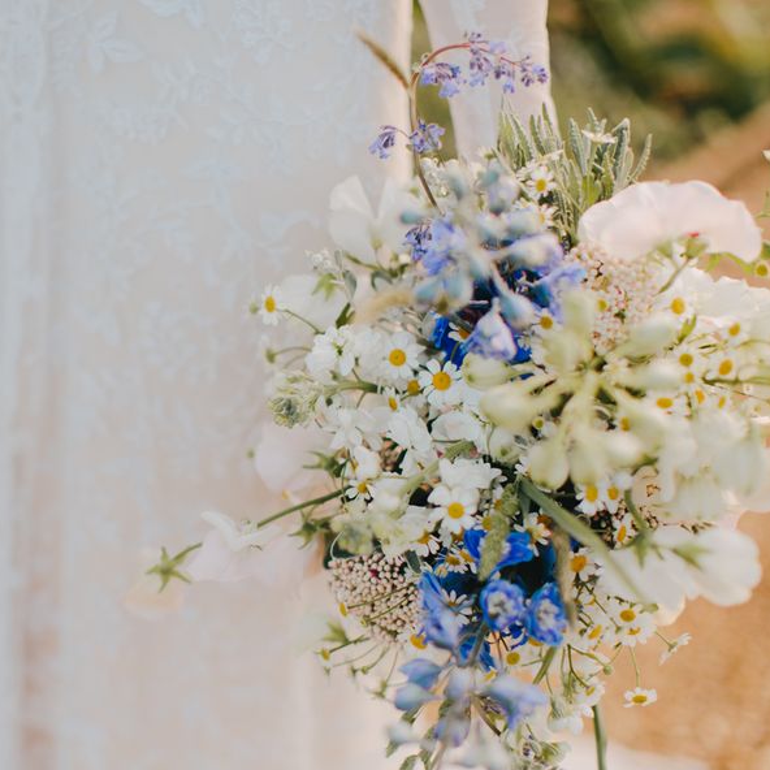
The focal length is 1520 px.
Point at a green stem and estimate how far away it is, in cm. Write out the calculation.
Location: (299, 507)
Edges: (256, 526), (342, 491)
Size in pixels = √((342 - 256)² + (526 - 491)²) = 93 px
Physical size ≈ 4.5 cm
Distance = focal length · physical size / size in pixels = 1520 · 4.5 / 93 = 73.5 cm
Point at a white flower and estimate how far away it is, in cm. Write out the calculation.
Location: (670, 220)
Edges: (582, 219), (756, 223)
Size in pixels = √((756 - 582)² + (223 - 219)²) = 174 px
Physical size ≈ 7.8 cm
Distance = focal length · physical size / size in pixels = 1520 · 7.8 / 174 = 68.1 cm
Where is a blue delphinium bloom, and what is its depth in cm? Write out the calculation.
Location: (438, 614)
Edges: (424, 572), (451, 650)
Size in pixels = √((451 - 424)² + (650 - 572)²) = 83 px
Physical size ≈ 3.6 cm
Distance = focal length · physical size / size in pixels = 1520 · 3.6 / 83 = 65.9 cm
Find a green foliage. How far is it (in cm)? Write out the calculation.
Location: (575, 160)
Edges: (498, 139), (639, 177)
Size in pixels = √((639 - 498)² + (177 - 139)²) = 146 px
Physical size ≈ 7.0 cm
Distance = focal length · physical size / size in pixels = 1520 · 7.0 / 146 = 72.9 cm
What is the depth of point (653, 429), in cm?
63.1
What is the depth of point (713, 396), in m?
0.681
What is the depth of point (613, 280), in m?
0.689
